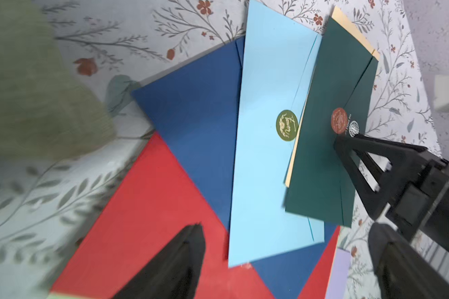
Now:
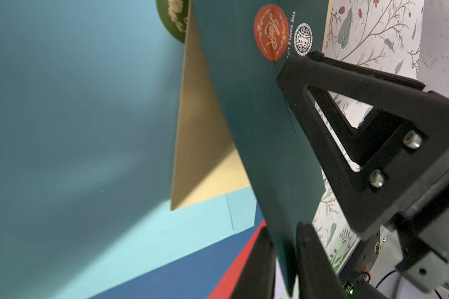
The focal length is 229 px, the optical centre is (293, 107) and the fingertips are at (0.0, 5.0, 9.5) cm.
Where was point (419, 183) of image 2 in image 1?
[391, 186]
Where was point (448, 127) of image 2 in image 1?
[399, 159]
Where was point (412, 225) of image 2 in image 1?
[393, 208]
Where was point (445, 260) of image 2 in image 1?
[410, 224]
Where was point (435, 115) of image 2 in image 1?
[394, 154]
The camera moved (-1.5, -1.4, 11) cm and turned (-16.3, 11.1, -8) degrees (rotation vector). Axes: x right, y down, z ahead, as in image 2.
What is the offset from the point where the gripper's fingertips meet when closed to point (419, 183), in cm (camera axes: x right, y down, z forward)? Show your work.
Match in image 1: (391, 186)
Lens distortion: small
Corrected for the turn = (391, 186) rotated by (16.3, -11.1, 8) degrees = (332, 124)
Disparity in x = 332 − 419 = -87 px
Pixels from centre = 332 − 293 = 39 px
Depth = (focal length × move right − pixels from centre × move ahead) / disparity = (229 × (-1.5) − 39 × 11) / (-87) = (-343.5 − 429) / (-87) = -772.5 / (-87) = 8.9 cm
Right of the camera ≈ 4.9 cm
Down from the camera ≈ 2.8 cm
From the fingertips = (right, down, depth) − fingertips = (4.9, 2.8, 8.9) − (0.0, 5.0, 9.5) = (4.9, -2.2, -0.6) cm
Is that point where the fingertips would close? no
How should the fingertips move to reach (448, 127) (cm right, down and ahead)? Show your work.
Match in image 1: (399, 159)
Lens distortion: small
Corrected for the turn = (399, 159) rotated by (16.3, -11.1, 8) degrees = (344, 102)
Disparity in x = 344 − 448 = -104 px
Pixels from centre = 344 − 293 = 51 px
Depth = (focal length × move right − pixels from centre × move ahead) / disparity = (229 × (-1.5) − 51 × 11) / (-104) = (-343.5 − 561) / (-104) = -904.5 / (-104) = 8.7 cm
Right of the camera = (x − centre x) × depth / focal length = (448 − 293) × 8.7 / 229 = 5.9 cm
Down from the camera = (y − centre y) × depth / focal length = (127 − 107) × 8.7 / 229 = 0.8 cm
From the fingertips = (right, down, depth) − fingertips = (5.9, 0.8, 8.7) − (0.0, 5.0, 9.5) = (5.9, -4.2, -0.8) cm
Is that point where the fingertips would close? no
